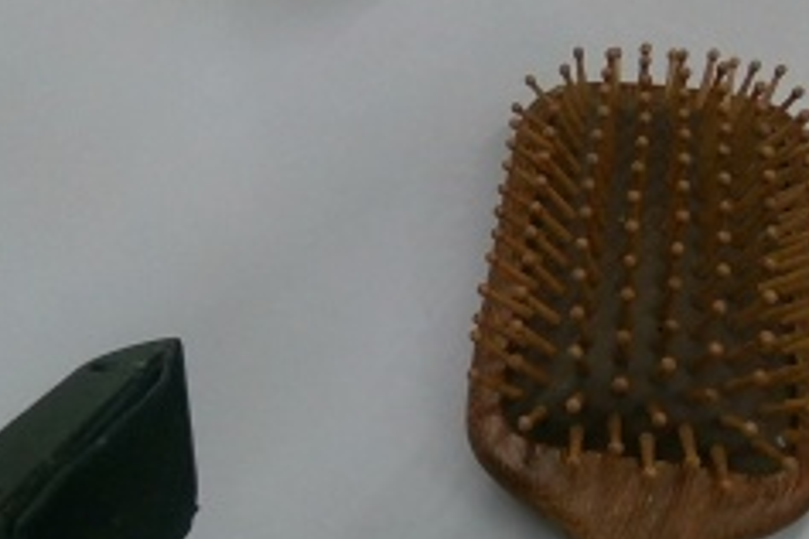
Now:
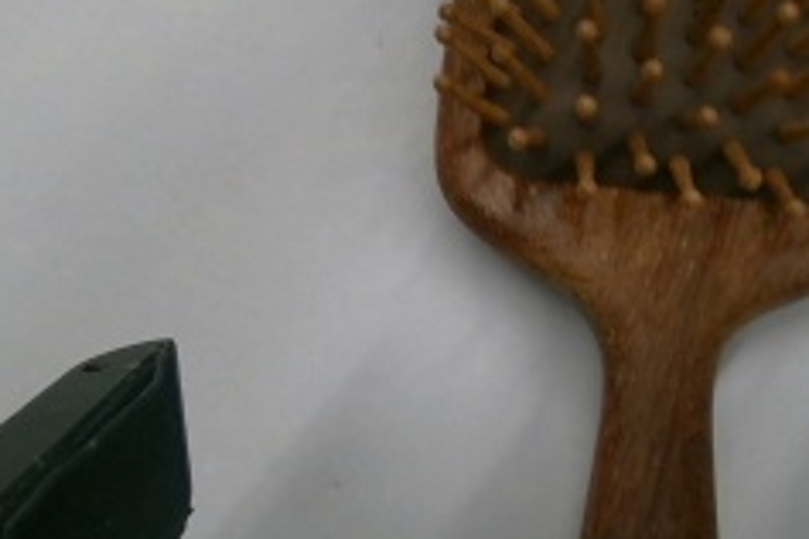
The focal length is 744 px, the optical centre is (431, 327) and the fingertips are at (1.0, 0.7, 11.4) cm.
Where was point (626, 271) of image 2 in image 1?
[605, 518]
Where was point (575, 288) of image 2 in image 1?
[567, 528]
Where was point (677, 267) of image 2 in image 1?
[644, 518]
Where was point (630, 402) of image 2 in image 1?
out of view
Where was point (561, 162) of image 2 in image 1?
[560, 429]
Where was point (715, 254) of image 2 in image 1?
[672, 509]
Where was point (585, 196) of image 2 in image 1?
[574, 464]
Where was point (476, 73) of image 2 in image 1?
[498, 358]
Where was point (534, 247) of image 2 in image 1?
[537, 494]
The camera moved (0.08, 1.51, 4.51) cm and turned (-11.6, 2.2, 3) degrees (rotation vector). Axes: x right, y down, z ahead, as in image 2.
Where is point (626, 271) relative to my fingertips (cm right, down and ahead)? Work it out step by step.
Same point in image 1: (605, 518)
Lens distortion: small
Corrected for the turn = (605, 518) rotated by (11.6, -2.2, -3) degrees = (576, 354)
Shift in y = 354 - 271 = 83 px
Pixels from centre = 354 - 327 = 27 px
Depth = (focal length × move down - pixels from centre × move ahead) / shift = (744 × 1.51 - 27 × 4.51) / 83 = (1123.44 - 121.77) / 83 = 1001.67 / 83 = 12.1 cm
Right of the camera = (x - centre x) × depth / focal length = (626 - 431) × 12.1 / 744 = 3.2 cm
Down from the camera = (y - centre y) × depth / focal length = (271 - 327) × 12.1 / 744 = -0.9 cm
Offset = (right, down, depth) - fingertips = (3.2, -0.9, 12.1) - (1.0, 0.7, 11.4) = (2.2, -1.6, 0.7) cm
Would closing now pinch that exact spot? maybe
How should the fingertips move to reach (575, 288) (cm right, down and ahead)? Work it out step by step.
Same point in image 1: (567, 528)
Lens distortion: small
Corrected for the turn = (567, 528) rotated by (11.6, -2.2, -3) degrees = (540, 366)
Shift in y = 366 - 288 = 78 px
Pixels from centre = 366 - 327 = 39 px
Depth = (focal length × move down - pixels from centre × move ahead) / shift = (744 × 1.51 - 39 × 4.51) / 78 = (1123.44 - 175.89) / 78 = 947.55 / 78 = 12.1 cm
Right of the camera = (x - centre x) × depth / focal length = (575 - 431) × 12.1 / 744 = 2.3 cm
Down from the camera = (y - centre y) × depth / focal length = (288 - 327) × 12.1 / 744 = -0.6 cm
Offset = (right, down, depth) - fingertips = (2.3, -0.6, 12.1) - (1.0, 0.7, 11.4) = (1.3, -1.3, 0.7) cm
Would closing now pinch that exact spot? maybe
